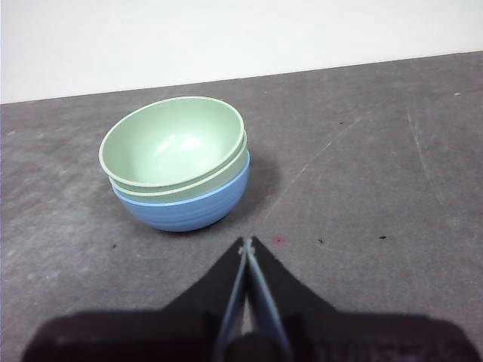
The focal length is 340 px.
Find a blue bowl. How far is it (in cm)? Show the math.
Position in the image: (186, 215)
Edge pixels: (131, 213), (245, 186)
Span in pixels = sqrt((245 - 131)^2 + (213 - 186)^2) = 117 px
Actual span: about 10.5 cm
Depth = focal length * actual span / span in pixels = 340 * 10.5 / 117 = 30.5 cm
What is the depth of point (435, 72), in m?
0.623
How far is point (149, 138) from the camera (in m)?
0.368
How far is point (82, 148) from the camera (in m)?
0.535
